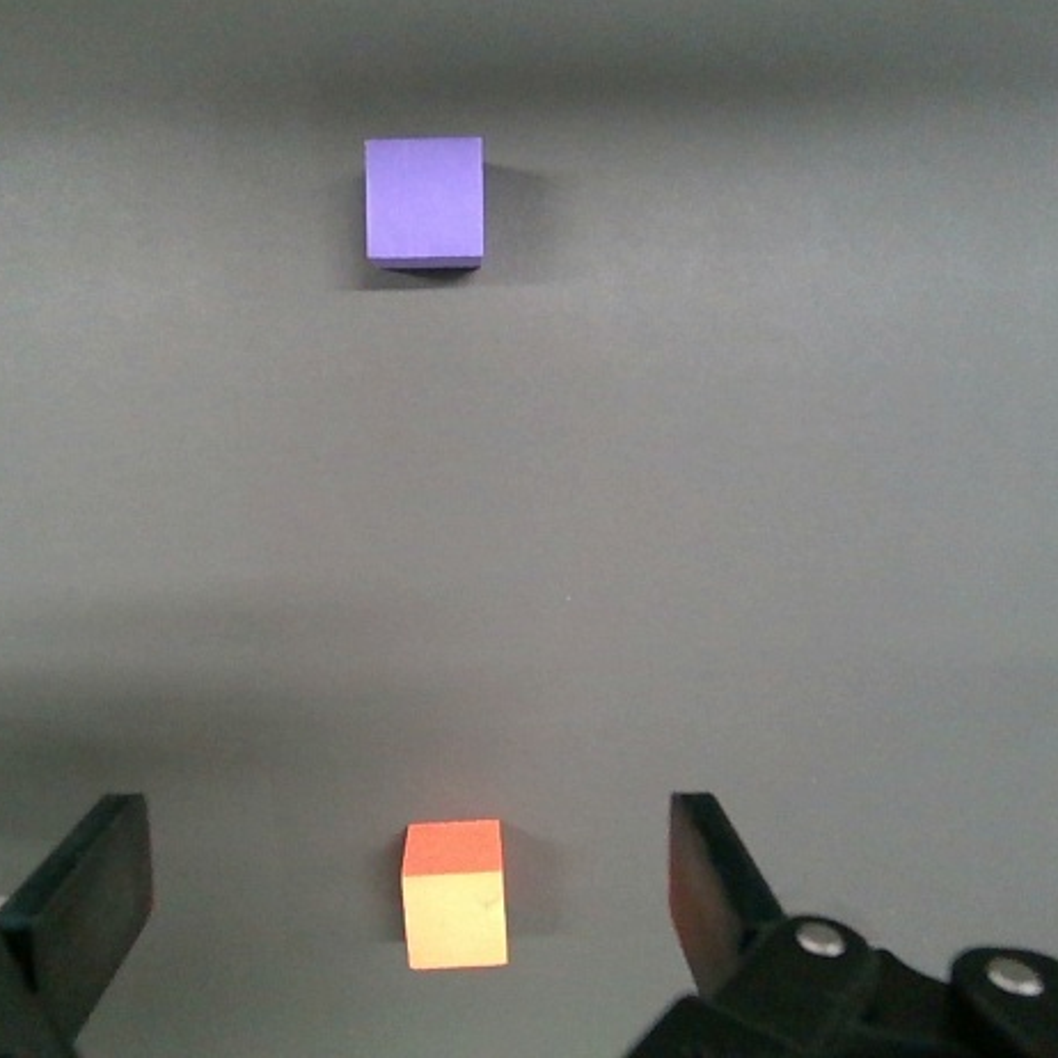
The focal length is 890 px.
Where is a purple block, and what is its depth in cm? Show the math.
Pixel: (427, 182)
Edges: (424, 138), (424, 266)
Apparent size = 266 − 138 = 128 px
True size ≈ 6.4 cm
Depth = focal length × true size / apparent size = 890 × 6.4 / 128 = 44.5 cm
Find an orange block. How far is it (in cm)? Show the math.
Pixel: (452, 857)
Edges: (404, 897), (503, 892)
Apparent size = √((503 − 404)² + (897 − 892)²) = 99 px
True size ≈ 5.9 cm
Depth = focal length × true size / apparent size = 890 × 5.9 / 99 = 53.0 cm
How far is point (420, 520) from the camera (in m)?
0.548
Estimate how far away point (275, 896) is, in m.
0.593
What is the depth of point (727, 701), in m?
0.565
